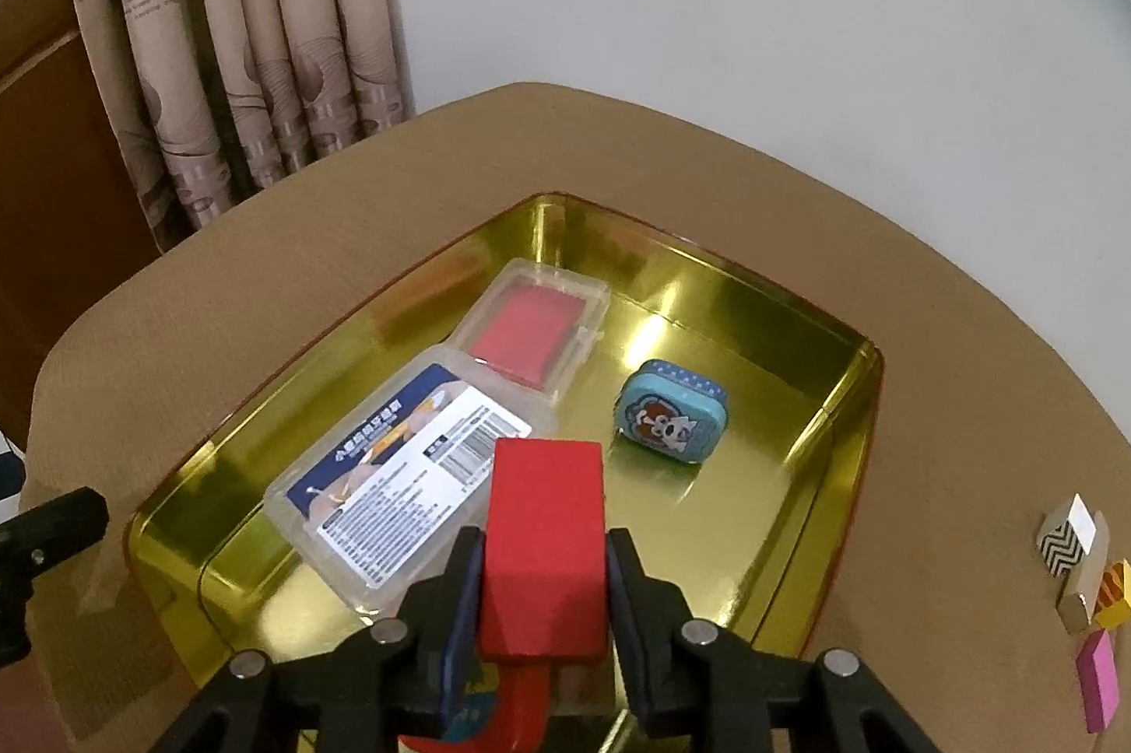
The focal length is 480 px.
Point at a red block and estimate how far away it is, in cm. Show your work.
Position in the image: (543, 579)
Edge pixels: (485, 550), (604, 550)
Size in pixels = 604 - 485 = 119 px
Real size ≈ 2.9 cm
Depth = focal length × real size / size in pixels = 480 × 2.9 / 119 = 11.7 cm
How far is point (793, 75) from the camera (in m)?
0.291
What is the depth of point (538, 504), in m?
0.120
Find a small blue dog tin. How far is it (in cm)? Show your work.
Position in the image: (673, 411)
Edge pixels: (623, 388), (722, 432)
Size in pixels = √((722 - 623)² + (432 - 388)²) = 108 px
Real size ≈ 4.2 cm
Depth = focal length × real size / size in pixels = 480 × 4.2 / 108 = 18.7 cm
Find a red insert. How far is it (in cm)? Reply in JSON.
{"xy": [535, 320], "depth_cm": 21.0}
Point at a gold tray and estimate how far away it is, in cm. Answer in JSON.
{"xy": [746, 530], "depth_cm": 17.3}
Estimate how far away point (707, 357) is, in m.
0.223
